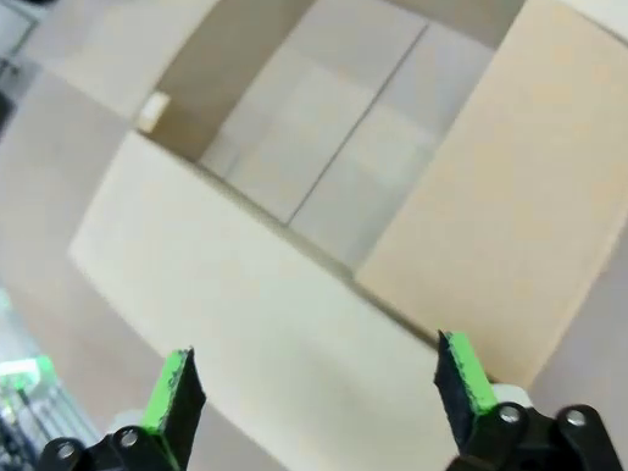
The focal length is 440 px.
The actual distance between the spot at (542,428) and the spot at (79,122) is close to 58.3 centimeters.
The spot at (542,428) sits 9.6 centimeters from the camera.
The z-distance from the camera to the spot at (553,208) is 24.1 centimeters.
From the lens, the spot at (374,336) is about 26.1 centimeters away.
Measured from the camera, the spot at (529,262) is 24.1 centimeters away.
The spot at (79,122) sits 51.0 centimeters from the camera.
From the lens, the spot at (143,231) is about 32.2 centimeters away.
